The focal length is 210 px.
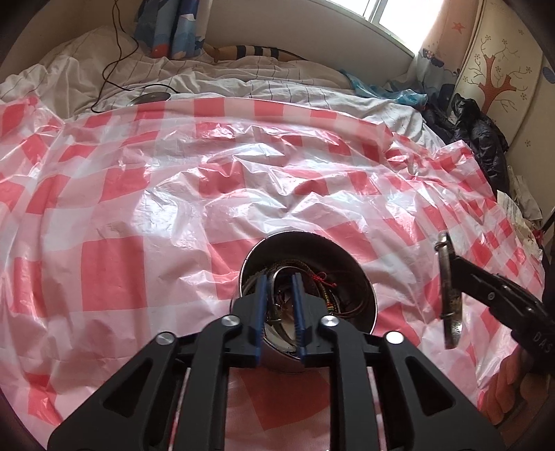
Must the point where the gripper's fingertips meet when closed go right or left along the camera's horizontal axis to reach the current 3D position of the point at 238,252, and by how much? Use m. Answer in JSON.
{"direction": "left", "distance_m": 0.033}

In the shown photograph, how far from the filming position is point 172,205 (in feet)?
0.587

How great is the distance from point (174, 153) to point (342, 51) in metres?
1.015

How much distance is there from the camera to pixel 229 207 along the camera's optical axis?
0.212 m

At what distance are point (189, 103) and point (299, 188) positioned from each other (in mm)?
266

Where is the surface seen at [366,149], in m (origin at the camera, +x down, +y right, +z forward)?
(-0.169, 0.199, 0.419)

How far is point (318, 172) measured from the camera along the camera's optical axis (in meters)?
0.301

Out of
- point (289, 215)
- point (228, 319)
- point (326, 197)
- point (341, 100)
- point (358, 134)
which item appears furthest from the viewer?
point (341, 100)

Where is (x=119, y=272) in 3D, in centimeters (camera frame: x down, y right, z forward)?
(3.4, -11.3, 12.2)

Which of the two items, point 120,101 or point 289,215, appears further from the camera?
point 120,101

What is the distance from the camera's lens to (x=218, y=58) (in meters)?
0.563

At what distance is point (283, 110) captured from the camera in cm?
36.9

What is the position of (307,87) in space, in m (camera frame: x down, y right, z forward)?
(-0.410, 0.094, 0.529)

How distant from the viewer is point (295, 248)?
0.540 ft

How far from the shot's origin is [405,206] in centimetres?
29.7

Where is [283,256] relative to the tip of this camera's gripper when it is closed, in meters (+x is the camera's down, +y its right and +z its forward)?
(-0.012, 0.007, 0.033)

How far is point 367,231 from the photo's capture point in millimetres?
233

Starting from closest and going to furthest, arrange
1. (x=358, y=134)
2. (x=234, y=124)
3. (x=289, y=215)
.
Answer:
(x=289, y=215), (x=234, y=124), (x=358, y=134)

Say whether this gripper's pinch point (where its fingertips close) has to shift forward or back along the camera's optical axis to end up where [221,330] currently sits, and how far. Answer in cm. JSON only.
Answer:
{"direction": "back", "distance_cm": 6.0}

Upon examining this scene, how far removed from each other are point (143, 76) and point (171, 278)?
0.579 m

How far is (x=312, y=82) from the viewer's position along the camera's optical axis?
635 millimetres

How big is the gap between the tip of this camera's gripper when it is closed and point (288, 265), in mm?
33

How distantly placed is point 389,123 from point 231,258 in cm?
70.1

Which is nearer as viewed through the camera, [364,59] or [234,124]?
[234,124]

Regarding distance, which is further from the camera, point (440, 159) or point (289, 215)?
point (440, 159)

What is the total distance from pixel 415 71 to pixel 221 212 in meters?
1.366

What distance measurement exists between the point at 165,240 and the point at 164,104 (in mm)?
305
